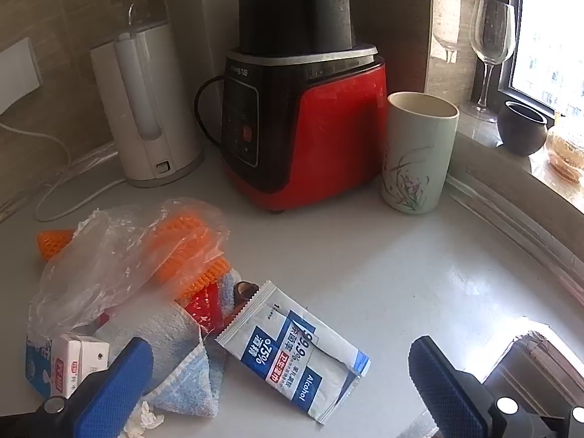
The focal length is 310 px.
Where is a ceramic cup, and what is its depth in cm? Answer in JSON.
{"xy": [421, 123], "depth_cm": 27.6}
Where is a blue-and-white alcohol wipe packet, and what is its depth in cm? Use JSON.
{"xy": [290, 349], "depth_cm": 24.0}
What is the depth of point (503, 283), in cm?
28.4
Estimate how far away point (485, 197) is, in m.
0.344
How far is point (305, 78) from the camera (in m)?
0.280
